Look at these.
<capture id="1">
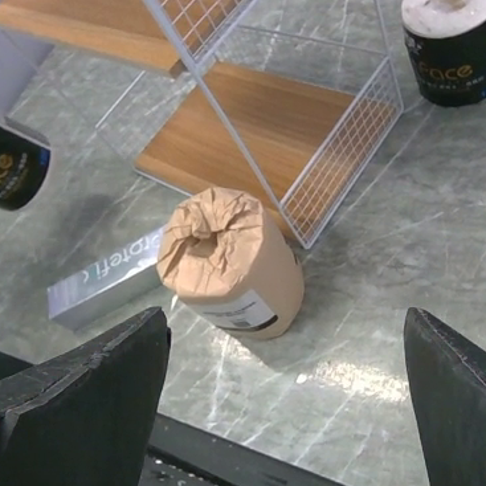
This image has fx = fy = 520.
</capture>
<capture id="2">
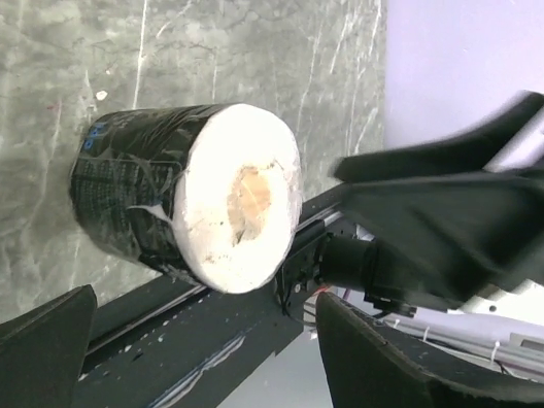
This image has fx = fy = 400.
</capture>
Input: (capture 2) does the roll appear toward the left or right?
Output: left
